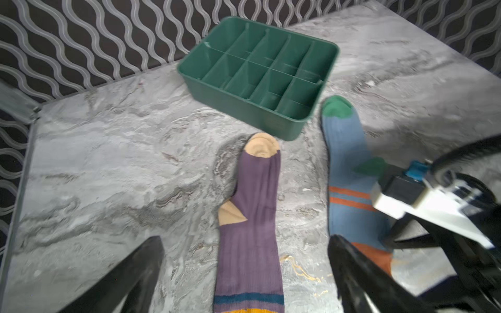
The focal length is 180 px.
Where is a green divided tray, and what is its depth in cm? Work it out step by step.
Position in the image: (256, 70)
Endpoints: (198, 44), (319, 96)
Size in pixels = √((319 - 198)² + (96 - 44)²) = 132 px
Physical size ≈ 30.4 cm
Distance from the camera = focal length · physical size / size in pixels = 180 · 30.4 / 132 = 41.5 cm
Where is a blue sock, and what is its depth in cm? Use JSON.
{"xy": [357, 222], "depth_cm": 29.9}
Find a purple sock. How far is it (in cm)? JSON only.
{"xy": [249, 289], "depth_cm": 25.8}
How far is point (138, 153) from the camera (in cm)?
38.5
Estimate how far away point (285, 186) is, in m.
0.338
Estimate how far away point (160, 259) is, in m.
0.093
